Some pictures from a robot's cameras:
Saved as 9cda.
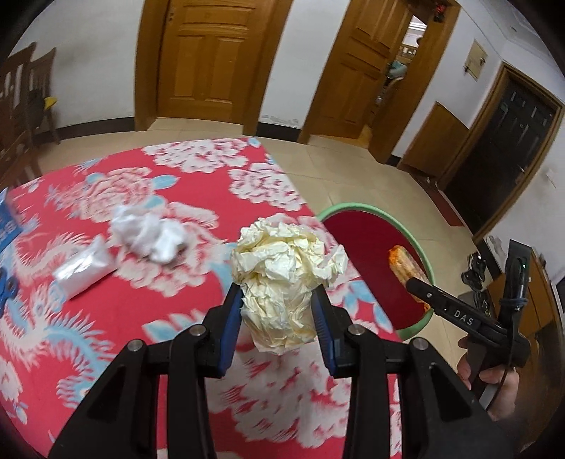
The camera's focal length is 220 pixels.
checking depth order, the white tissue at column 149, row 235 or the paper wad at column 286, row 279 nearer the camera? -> paper wad
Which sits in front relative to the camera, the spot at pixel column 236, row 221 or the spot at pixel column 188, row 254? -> spot at pixel column 188, row 254
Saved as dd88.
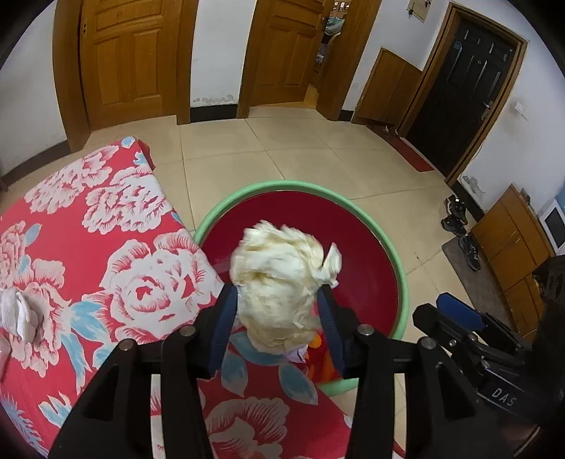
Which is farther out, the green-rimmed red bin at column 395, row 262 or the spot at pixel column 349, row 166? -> spot at pixel column 349, row 166
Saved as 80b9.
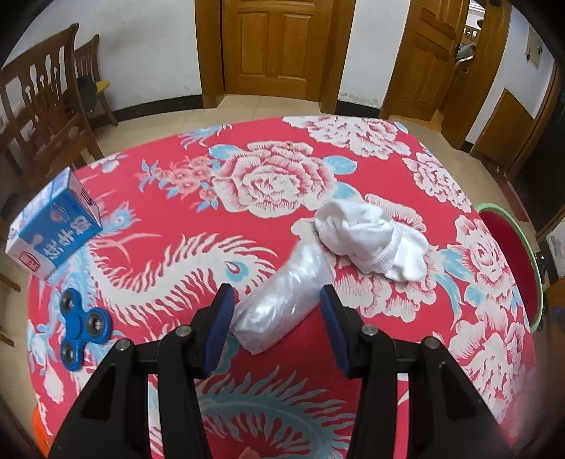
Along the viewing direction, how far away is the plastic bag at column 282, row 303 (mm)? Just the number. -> 116
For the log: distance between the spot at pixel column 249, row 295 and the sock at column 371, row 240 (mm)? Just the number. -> 79
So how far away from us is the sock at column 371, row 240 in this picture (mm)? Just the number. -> 119
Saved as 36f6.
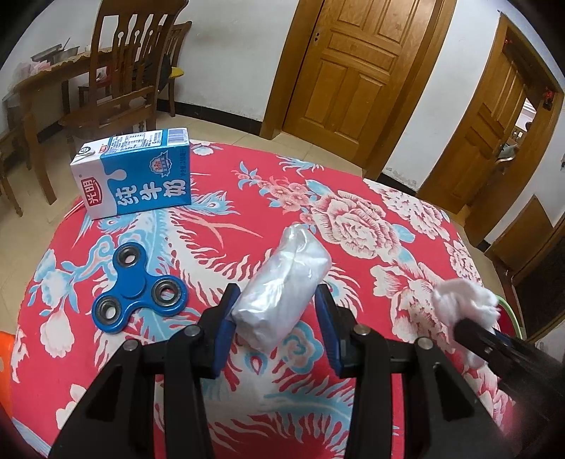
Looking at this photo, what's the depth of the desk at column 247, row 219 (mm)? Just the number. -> 199
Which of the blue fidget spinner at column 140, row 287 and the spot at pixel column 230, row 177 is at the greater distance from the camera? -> spot at pixel column 230, row 177
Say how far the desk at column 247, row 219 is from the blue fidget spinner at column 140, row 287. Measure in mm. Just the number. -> 113
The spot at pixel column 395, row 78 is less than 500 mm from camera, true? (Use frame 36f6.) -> no
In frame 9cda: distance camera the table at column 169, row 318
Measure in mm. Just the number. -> 161
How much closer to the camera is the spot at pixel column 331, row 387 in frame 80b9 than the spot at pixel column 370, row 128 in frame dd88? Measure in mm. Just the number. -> 1863
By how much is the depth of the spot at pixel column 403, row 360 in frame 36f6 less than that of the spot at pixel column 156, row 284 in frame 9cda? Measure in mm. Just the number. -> 114
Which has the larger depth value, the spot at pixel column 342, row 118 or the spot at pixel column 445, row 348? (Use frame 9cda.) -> spot at pixel column 342, row 118
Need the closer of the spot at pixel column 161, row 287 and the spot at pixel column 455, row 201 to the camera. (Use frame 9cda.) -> spot at pixel column 161, row 287
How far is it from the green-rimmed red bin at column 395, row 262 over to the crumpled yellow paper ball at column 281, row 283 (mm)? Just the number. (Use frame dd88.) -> 178
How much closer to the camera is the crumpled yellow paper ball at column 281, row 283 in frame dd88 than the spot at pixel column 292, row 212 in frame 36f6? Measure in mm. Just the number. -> 109
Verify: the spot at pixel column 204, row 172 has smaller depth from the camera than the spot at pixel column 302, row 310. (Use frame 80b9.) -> no
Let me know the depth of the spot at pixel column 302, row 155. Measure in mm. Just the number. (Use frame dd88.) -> 1313
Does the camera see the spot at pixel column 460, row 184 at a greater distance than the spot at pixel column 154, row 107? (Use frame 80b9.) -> no
